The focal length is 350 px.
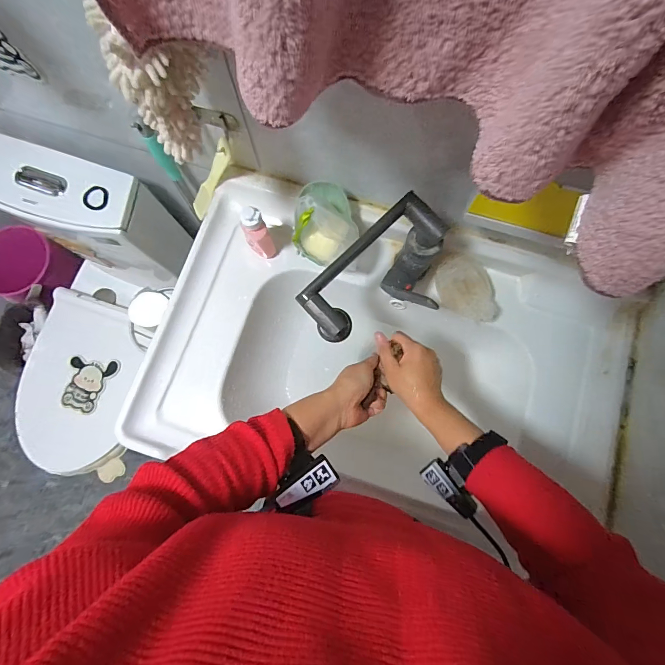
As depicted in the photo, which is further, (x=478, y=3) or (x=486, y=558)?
(x=486, y=558)

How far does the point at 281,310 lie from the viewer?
641 millimetres

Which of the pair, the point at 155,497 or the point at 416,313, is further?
the point at 416,313

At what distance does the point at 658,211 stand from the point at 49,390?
125.4 cm

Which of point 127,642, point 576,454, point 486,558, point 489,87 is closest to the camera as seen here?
point 127,642

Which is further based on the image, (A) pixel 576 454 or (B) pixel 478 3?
(A) pixel 576 454

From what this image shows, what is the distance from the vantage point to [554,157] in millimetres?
183

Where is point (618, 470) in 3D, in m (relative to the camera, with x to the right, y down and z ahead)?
(0.412, 0.198, 0.504)

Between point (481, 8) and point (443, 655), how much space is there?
1.082ft

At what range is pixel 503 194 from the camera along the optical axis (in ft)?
0.694

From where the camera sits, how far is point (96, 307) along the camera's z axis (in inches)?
39.49

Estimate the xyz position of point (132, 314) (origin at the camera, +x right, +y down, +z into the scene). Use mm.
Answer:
(-369, -33, 646)

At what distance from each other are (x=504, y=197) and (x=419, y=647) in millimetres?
260

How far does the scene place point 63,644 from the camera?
15.8cm

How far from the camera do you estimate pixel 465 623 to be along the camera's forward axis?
200 millimetres

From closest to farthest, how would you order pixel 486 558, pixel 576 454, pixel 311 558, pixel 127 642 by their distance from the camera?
pixel 127 642 < pixel 311 558 < pixel 486 558 < pixel 576 454

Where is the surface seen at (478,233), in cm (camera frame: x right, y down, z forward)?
(22.9, -15.6, 55.2)

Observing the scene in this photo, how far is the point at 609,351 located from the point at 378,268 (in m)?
0.386

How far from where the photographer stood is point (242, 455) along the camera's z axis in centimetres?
34.4

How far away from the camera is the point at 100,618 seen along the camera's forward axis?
17.4cm

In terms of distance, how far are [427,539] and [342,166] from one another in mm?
463

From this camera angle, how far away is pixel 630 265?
0.688ft

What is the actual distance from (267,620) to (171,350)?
445 millimetres
